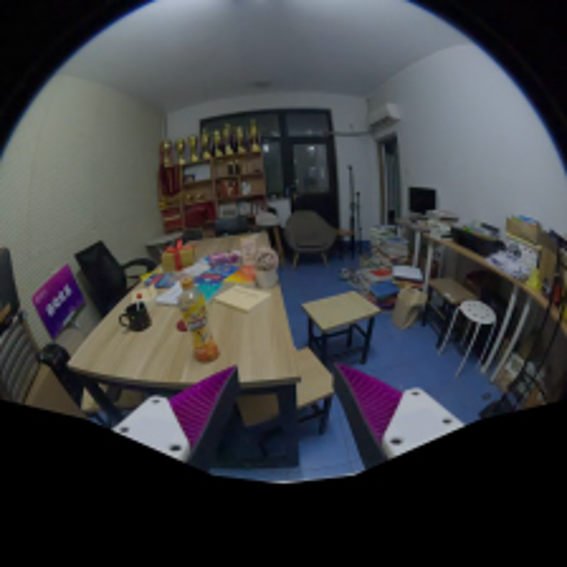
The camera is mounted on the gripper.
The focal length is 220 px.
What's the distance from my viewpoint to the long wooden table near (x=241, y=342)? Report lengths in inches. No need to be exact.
24
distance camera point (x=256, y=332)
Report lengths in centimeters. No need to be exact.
66
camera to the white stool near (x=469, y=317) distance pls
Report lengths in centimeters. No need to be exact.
101
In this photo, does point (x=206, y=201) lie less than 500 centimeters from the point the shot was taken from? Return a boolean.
True
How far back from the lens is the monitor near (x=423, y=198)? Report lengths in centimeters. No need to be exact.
221
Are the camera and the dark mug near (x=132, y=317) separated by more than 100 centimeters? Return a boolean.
False
